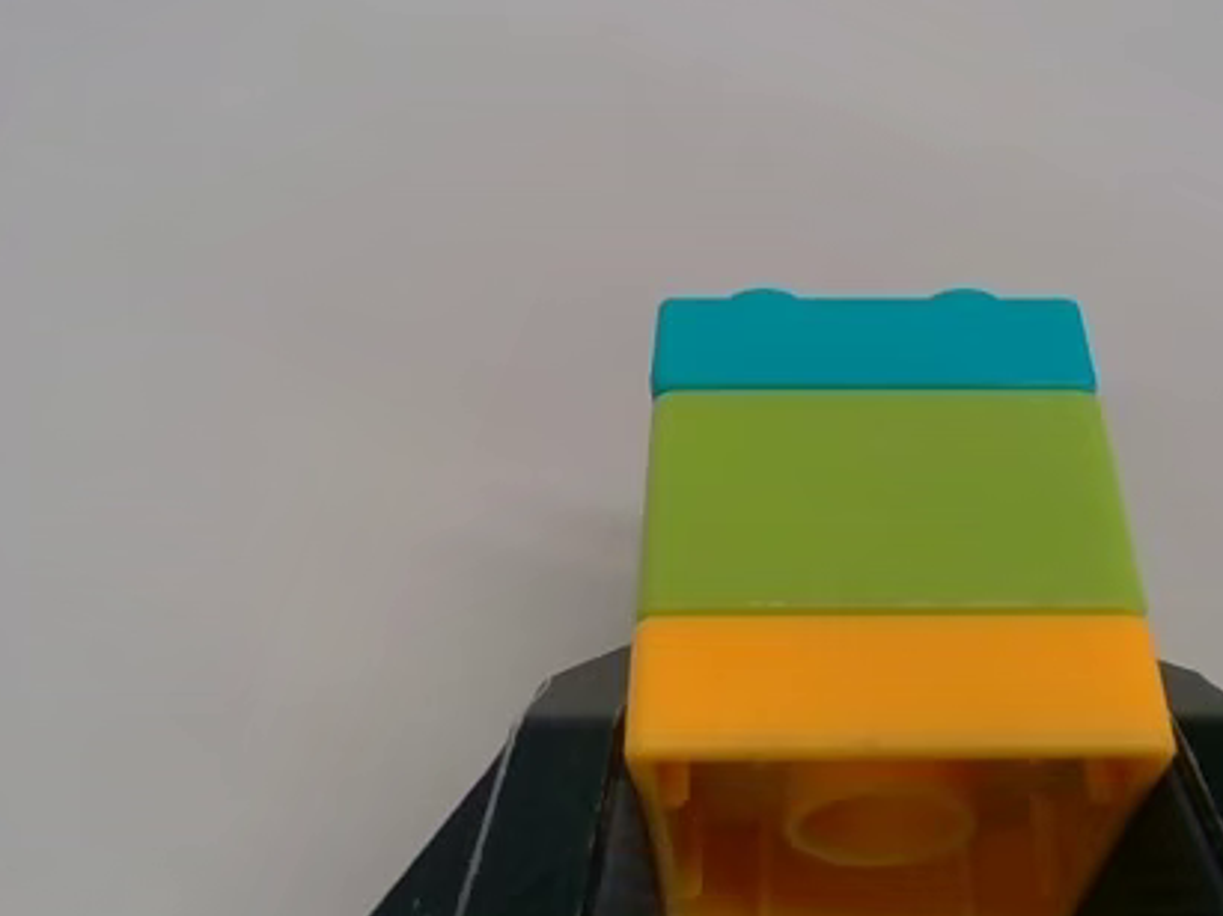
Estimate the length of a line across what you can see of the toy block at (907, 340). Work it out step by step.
Actual span ≈ 3.4 cm
Edge pixels: (655, 342), (1084, 339)
Span in pixels = √((1084 - 655)² + (342 - 339)²) = 429 px
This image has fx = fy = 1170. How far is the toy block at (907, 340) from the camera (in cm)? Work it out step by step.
Depth = focal length · actual span / span in pixels = 1170 · 3.4 / 429 = 9.3 cm
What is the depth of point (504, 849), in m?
0.066
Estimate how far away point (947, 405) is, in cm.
8.7
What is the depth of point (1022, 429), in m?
0.085
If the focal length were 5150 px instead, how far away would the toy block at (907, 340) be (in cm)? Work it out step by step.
Depth = focal length · actual span / span in pixels = 5150 · 3.4 / 429 = 40.8 cm
